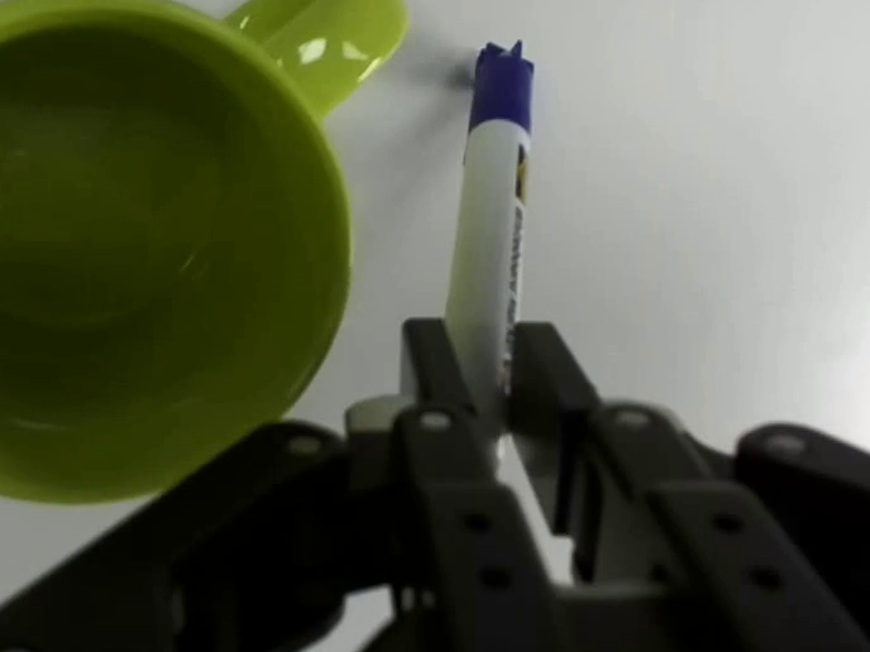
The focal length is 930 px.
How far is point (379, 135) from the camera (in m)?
0.251
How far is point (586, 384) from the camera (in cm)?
14.3
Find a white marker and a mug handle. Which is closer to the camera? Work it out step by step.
White marker: pixel (490, 221), depth ≈ 18.4 cm
Mug handle: pixel (333, 25), depth ≈ 16.2 cm
Depths: 16.2 < 18.4
Closer: mug handle
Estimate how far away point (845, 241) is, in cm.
30.9
